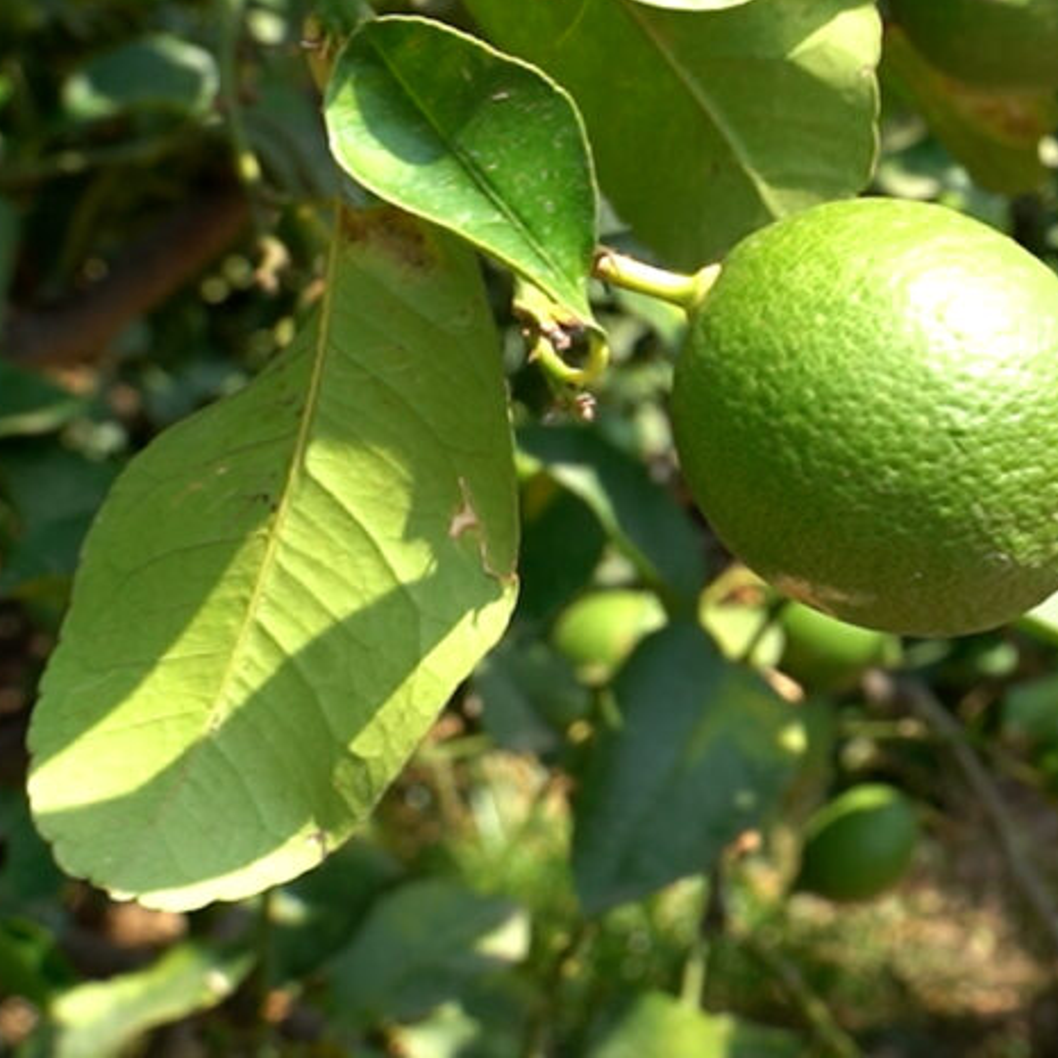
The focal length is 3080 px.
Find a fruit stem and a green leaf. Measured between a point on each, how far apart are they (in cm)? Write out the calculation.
Fruit stem: pixel (655, 280), depth ≈ 40.8 cm
Green leaf: pixel (287, 586), depth ≈ 40.1 cm
Offset across the image ≈ 6.2 cm
Depth offset = 40.8 - 40.1 = 0.7 cm
Straight-line distance = sqrt(offset across the image^2 + depth offset^2) = sqrt(6.2^2 + 0.7^2) = 6.2 cm
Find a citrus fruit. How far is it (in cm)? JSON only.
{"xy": [902, 416], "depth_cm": 39.3}
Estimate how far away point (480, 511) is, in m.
0.40
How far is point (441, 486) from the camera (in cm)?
40.1
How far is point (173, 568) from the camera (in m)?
0.40
